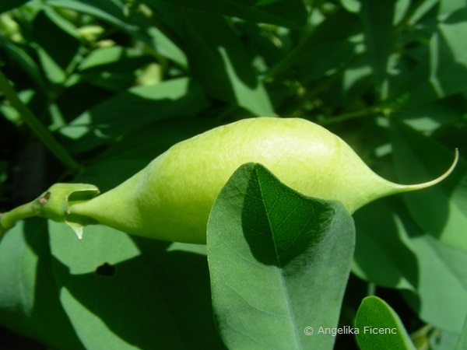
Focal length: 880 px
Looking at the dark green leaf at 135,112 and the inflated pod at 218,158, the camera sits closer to the inflated pod.
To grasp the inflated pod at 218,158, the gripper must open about 1.5 centimeters.
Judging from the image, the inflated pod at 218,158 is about 4.6 centimeters long.
